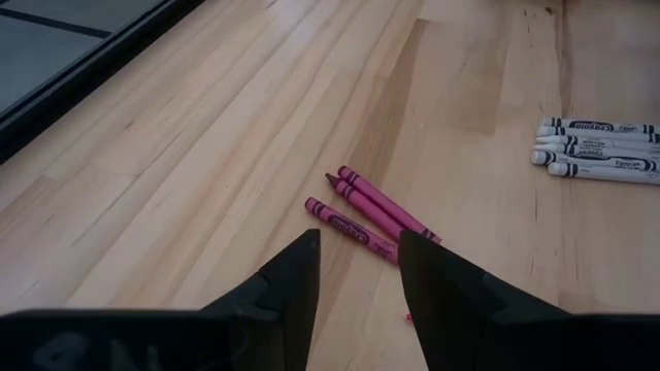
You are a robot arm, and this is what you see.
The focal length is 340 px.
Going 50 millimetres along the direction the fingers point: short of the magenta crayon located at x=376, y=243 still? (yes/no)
Yes.
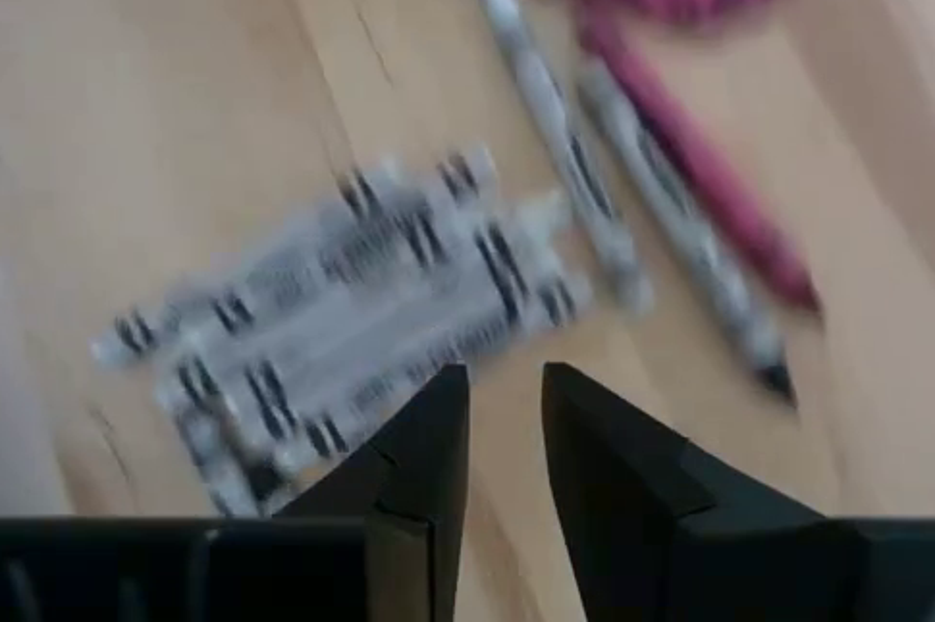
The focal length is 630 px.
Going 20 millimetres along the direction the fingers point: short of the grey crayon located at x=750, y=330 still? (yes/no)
Yes.
